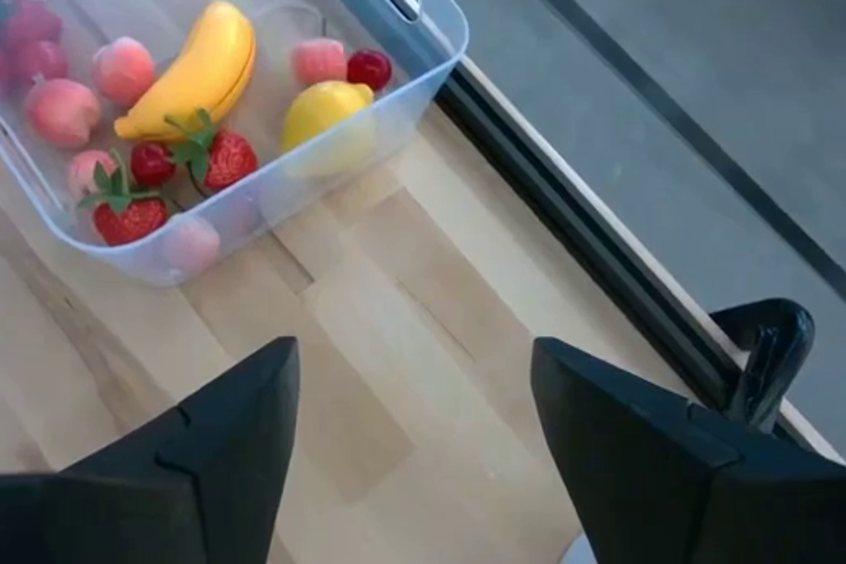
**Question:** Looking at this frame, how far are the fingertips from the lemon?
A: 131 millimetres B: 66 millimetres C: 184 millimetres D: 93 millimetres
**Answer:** C: 184 millimetres

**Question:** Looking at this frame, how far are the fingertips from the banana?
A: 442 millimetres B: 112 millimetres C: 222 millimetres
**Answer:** C: 222 millimetres

